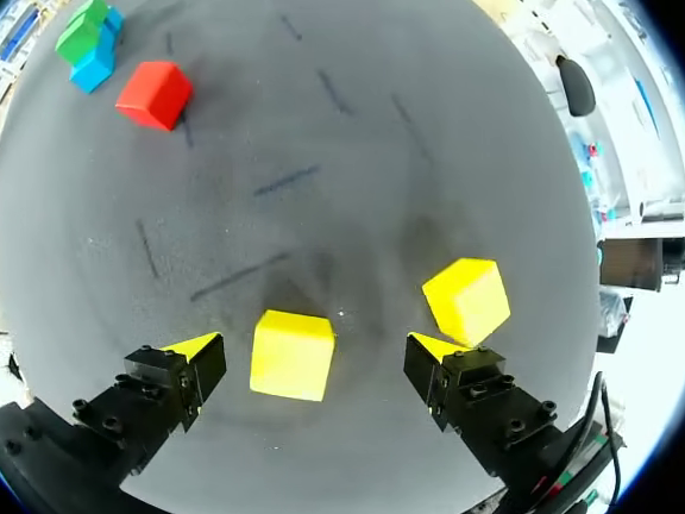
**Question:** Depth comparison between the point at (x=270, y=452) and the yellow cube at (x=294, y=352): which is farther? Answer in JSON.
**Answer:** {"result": "point at (x=270, y=452)"}

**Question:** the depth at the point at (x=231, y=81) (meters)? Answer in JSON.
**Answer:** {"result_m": 0.109}

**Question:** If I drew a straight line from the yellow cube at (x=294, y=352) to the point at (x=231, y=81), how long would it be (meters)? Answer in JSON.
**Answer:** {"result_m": 0.147}

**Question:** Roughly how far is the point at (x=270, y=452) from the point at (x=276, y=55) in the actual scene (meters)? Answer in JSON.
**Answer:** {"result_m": 0.251}

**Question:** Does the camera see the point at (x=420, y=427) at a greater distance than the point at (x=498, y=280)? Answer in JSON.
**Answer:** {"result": true}

